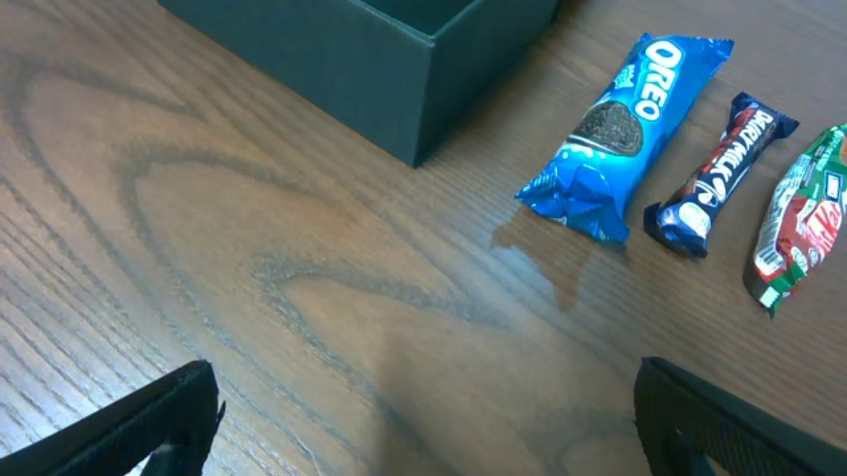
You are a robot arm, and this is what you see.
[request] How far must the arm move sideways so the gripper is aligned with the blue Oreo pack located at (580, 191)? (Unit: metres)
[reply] 0.076 m to the right
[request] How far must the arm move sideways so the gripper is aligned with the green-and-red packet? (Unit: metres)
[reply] 0.200 m to the right
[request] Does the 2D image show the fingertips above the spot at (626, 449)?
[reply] yes
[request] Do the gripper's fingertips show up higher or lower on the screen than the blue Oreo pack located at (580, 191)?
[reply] lower
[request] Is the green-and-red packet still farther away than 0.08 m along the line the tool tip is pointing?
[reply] yes
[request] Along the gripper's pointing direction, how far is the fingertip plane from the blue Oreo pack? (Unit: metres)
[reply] around 0.123 m
